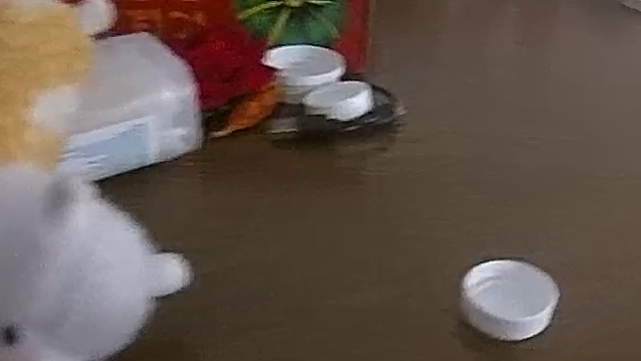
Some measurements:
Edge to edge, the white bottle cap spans 1.3 in.
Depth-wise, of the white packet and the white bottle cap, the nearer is the white bottle cap.
